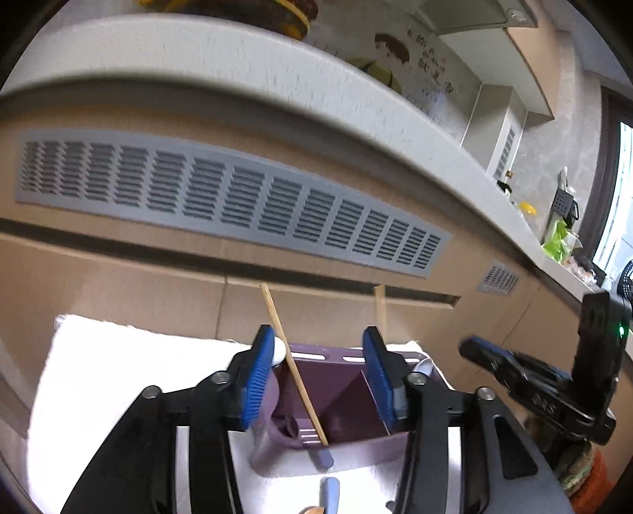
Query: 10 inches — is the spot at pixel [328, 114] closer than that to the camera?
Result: Yes.
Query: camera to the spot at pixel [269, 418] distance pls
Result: Approx. 129 millimetres.
